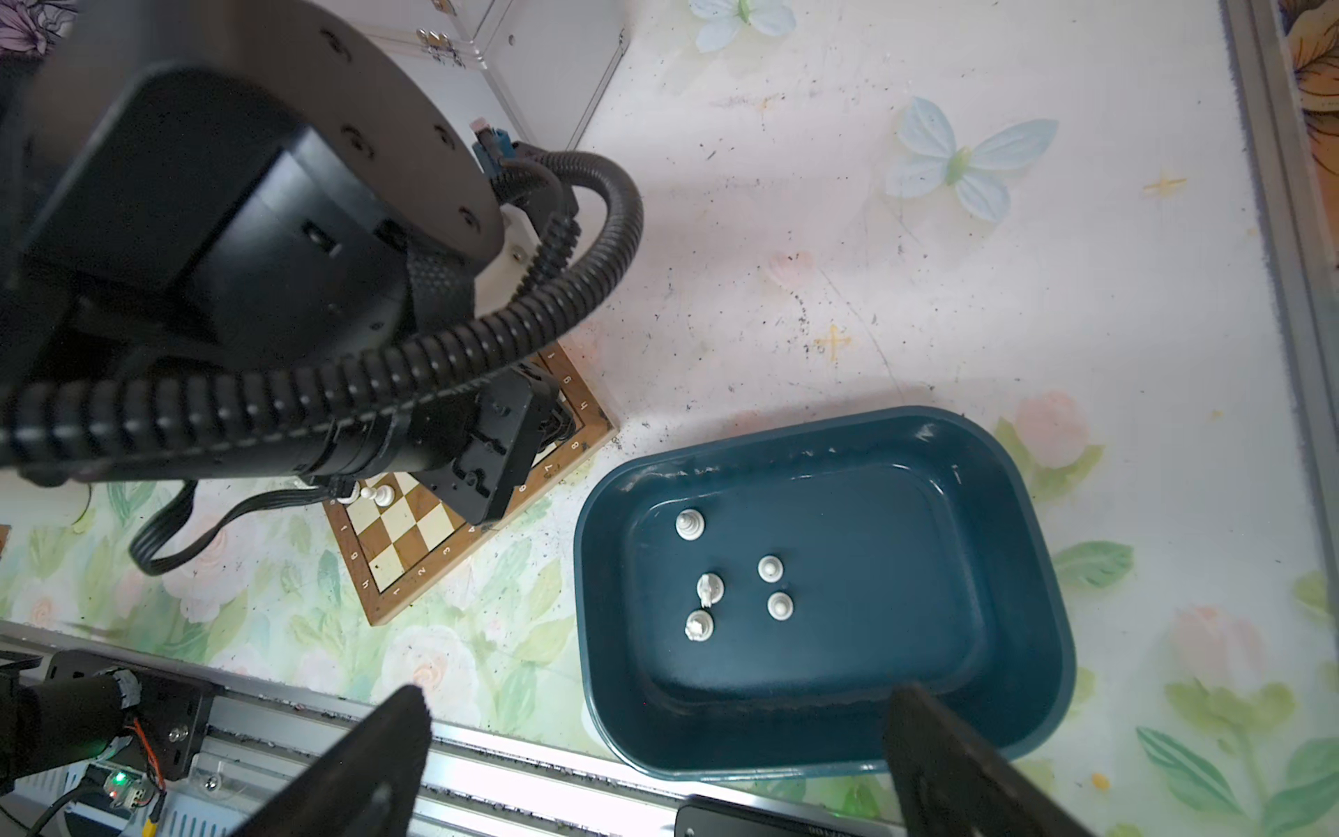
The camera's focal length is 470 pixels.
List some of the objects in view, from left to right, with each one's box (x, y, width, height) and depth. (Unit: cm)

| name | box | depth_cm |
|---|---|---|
| dark teal plastic tray | [575, 407, 500, 372] | 31.2 |
| white chess piece | [676, 509, 28, 32] | 32.7 |
| white chess piece | [685, 610, 29, 32] | 30.9 |
| white chess piece | [696, 573, 29, 35] | 31.3 |

